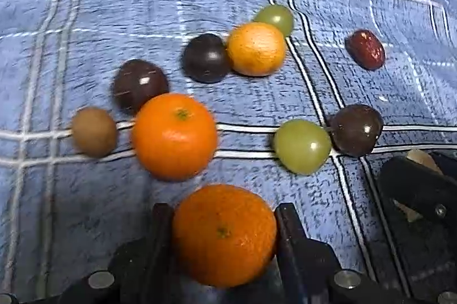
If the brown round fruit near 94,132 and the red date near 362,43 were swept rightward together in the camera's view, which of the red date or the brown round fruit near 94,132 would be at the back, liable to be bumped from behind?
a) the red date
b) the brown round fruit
b) the brown round fruit
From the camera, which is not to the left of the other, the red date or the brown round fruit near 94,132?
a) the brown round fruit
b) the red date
b) the red date
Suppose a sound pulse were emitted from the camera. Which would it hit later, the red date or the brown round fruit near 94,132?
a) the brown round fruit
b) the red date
b) the red date
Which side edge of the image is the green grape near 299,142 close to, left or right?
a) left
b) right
b) right
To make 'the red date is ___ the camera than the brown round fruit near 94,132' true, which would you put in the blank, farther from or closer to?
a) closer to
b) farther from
b) farther from
